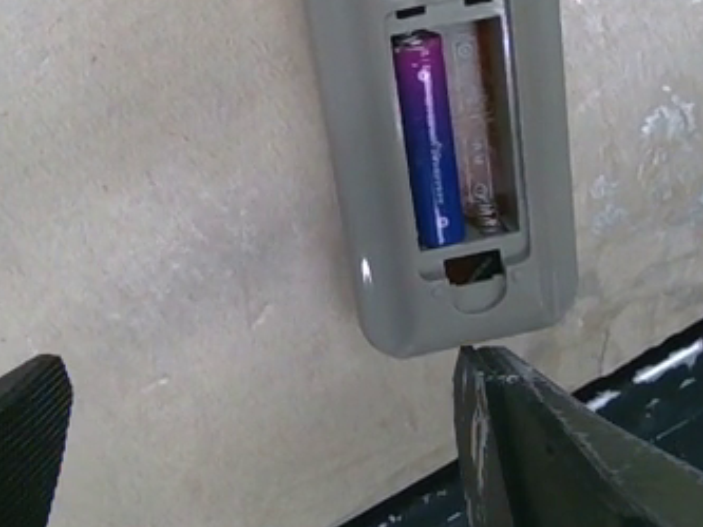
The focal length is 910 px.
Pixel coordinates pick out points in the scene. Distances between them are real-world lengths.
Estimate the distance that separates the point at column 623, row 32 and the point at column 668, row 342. 8.1 centimetres.
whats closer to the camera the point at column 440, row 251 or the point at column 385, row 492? The point at column 440, row 251.
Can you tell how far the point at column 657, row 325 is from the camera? 22.9 centimetres.
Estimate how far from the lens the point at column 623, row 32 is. 19.5 centimetres.
